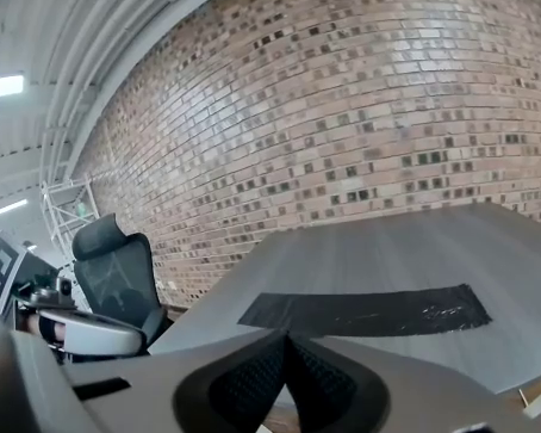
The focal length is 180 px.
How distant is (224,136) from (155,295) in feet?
2.895

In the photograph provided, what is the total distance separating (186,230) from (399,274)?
1307 millimetres

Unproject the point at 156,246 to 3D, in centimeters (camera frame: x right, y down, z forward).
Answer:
(-103.7, 24.9, 149.5)

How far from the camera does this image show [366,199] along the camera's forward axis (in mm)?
761

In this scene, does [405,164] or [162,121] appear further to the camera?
[162,121]

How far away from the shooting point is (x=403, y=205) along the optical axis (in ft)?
2.292

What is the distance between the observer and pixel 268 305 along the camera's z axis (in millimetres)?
381

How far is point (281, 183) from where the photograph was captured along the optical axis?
90.0cm

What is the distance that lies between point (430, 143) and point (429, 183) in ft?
0.566

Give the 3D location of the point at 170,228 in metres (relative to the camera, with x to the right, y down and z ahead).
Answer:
(-0.785, 0.081, 1.341)

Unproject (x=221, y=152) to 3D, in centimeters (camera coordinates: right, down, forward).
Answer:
(-27.9, -36.4, 99.2)

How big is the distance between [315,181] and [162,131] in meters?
1.093

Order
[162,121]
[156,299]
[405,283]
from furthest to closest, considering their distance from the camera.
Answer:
[162,121]
[156,299]
[405,283]

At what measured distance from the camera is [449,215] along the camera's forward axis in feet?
1.711

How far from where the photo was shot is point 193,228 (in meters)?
1.231

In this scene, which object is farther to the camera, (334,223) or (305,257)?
(334,223)

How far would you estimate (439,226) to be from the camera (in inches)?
18.82

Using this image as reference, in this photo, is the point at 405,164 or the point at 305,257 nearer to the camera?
the point at 305,257

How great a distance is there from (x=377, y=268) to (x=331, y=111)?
676mm

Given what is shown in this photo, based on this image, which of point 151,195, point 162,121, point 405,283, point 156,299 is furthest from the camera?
point 151,195

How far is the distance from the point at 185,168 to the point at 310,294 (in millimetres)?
1102

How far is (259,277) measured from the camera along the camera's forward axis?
528 millimetres

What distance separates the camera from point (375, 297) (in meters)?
0.299
